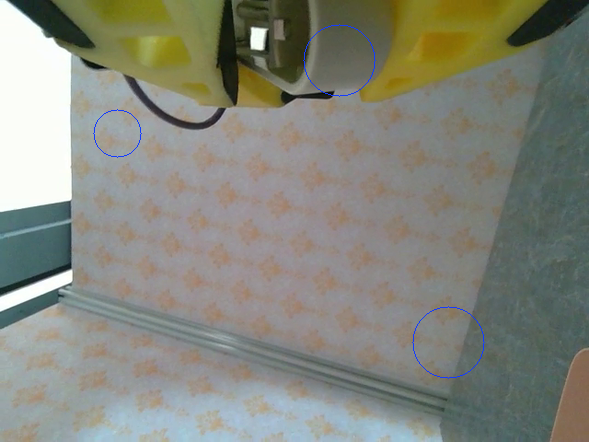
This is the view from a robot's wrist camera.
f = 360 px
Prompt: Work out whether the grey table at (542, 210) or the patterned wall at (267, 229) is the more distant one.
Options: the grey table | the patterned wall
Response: the patterned wall

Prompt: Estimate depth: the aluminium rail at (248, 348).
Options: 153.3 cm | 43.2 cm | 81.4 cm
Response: 81.4 cm

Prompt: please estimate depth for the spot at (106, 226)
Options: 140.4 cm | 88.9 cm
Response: 88.9 cm

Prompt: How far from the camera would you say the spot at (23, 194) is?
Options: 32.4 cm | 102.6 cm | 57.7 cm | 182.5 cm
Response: 102.6 cm

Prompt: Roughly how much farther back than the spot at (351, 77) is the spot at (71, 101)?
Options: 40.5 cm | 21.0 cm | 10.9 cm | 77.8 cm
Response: 77.8 cm

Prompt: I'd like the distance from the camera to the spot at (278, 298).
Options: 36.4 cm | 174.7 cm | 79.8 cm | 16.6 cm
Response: 79.8 cm

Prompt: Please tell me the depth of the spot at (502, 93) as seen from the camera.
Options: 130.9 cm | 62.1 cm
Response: 62.1 cm

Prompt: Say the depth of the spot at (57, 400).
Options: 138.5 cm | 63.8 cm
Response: 63.8 cm

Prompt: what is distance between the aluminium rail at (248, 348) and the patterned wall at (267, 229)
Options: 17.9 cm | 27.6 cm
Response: 27.6 cm

